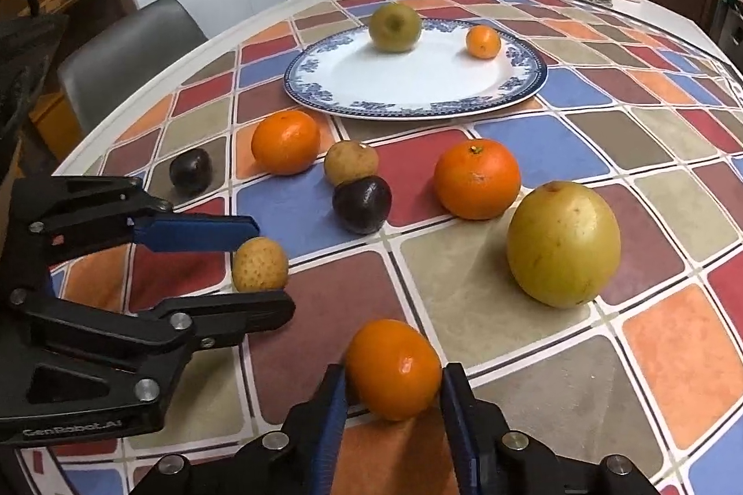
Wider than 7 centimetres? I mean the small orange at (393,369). No
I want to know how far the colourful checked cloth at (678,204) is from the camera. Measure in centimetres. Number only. 16.9
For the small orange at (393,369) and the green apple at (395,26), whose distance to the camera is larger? green apple
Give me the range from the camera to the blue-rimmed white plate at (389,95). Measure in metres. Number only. 0.235
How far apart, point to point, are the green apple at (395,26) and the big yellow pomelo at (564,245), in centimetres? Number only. 25.9
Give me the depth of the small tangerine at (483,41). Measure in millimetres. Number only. 248
